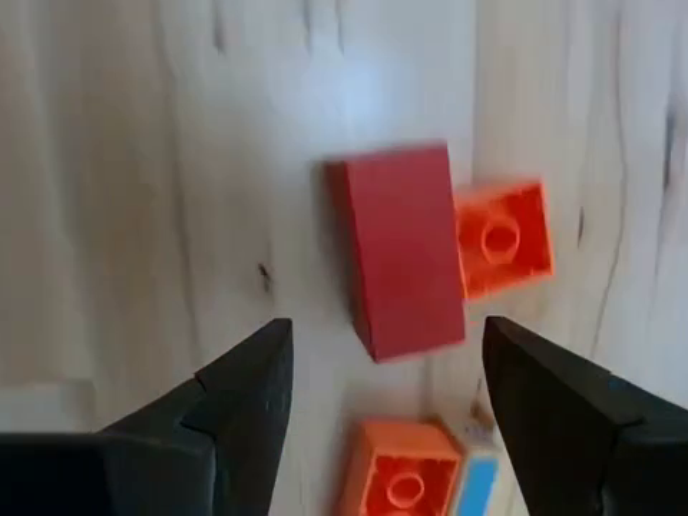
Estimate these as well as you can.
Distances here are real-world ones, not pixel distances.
Euclidean the spot at pixel (2, 205)–the spot at pixel (611, 288)	21.0 cm
the spot at pixel (168, 53) depth	13.5 cm
spatial distance the spot at pixel (224, 257) to the spot at pixel (502, 285)	8.8 cm
the spot at pixel (611, 288)/the spot at pixel (502, 285) farther from lens	The spot at pixel (611, 288)
the spot at pixel (370, 287) z distance from camera	13.0 cm
